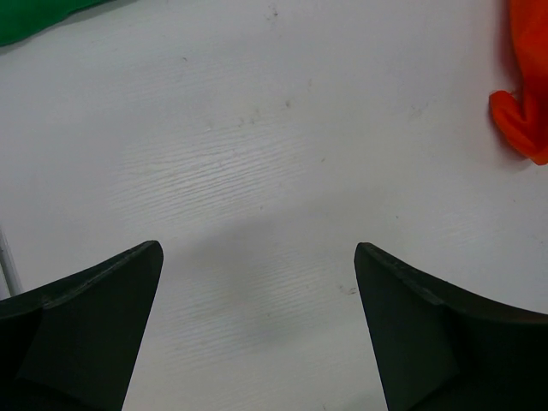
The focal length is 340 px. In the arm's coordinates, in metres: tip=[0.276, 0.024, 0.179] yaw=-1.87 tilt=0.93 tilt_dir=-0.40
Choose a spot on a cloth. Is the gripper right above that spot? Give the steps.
Cloth: pixel (522, 120)
Spot straight below the gripper: (243, 236)
Error right in the picture ~ 0.271 m
Error up in the picture ~ 0.113 m
Picture right, in the arm's axes = (cos(yaw), sin(yaw)) = (cos(-1.87), sin(-1.87)) = (-0.295, -0.956)
Picture up, in the arm's axes = (-sin(yaw), cos(yaw)) = (0.956, -0.295)
Move = error right * picture right + error up * picture up = 0.271 * (-0.295, -0.956) + 0.113 * (0.956, -0.295) = (0.028, -0.292) m
Target = tip + move = (0.276, 0.024) + (0.028, -0.292) = (0.304, -0.268) m
Length of the move = sqrt(0.028**2 + (-0.292)**2) = 0.293 m
Lined up (within 0.02 m)? 0.293 >= 0.02, so no
